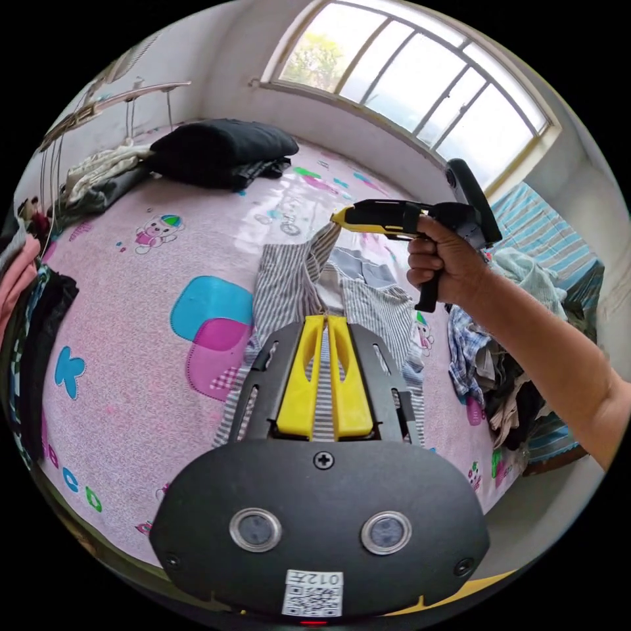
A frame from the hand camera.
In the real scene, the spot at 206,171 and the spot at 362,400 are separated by thirty inches, point to point.
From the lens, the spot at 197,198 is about seventeen inches away.
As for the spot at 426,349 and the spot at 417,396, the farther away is the spot at 426,349.
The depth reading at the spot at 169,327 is ten inches.
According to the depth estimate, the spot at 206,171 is seventeen inches from the camera.
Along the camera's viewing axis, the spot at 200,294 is twelve inches out.
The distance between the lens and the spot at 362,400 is three inches.
